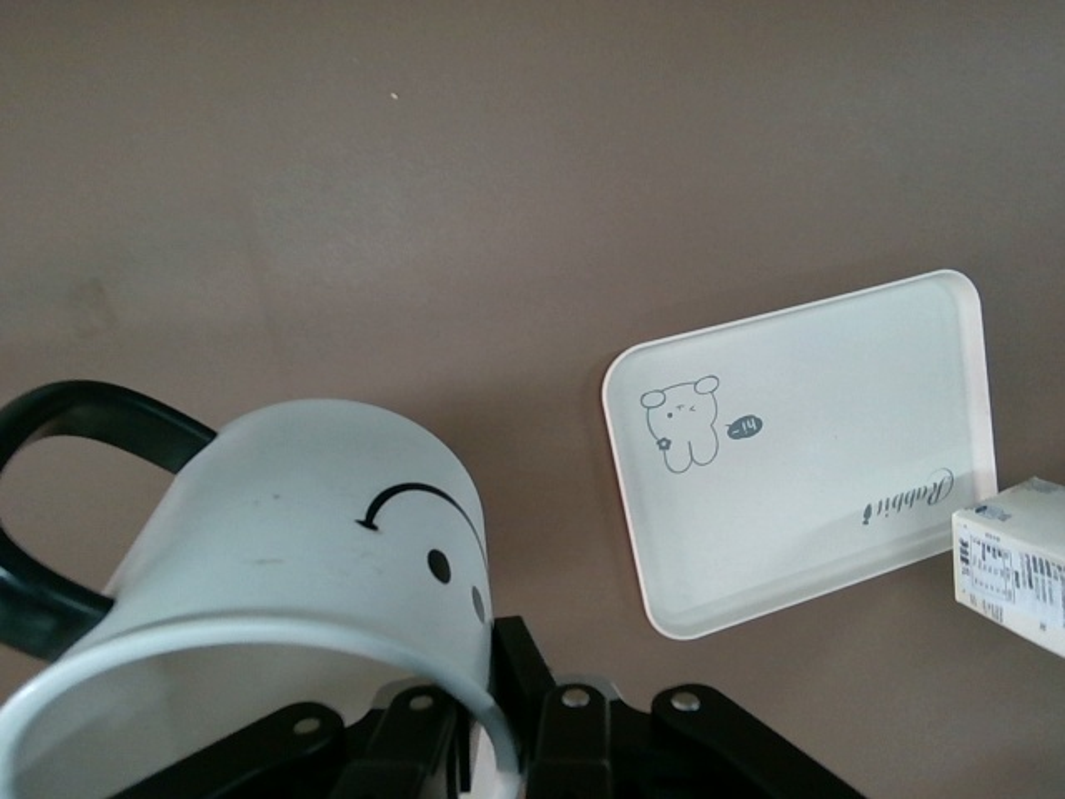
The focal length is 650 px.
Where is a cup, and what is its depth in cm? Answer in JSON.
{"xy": [283, 575], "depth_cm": 10.9}
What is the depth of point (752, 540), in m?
0.478
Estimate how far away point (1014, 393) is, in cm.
51.3
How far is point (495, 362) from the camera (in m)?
0.421
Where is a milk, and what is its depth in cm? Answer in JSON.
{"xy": [1019, 561], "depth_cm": 43.1}
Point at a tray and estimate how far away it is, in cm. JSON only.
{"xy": [797, 458], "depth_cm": 47.7}
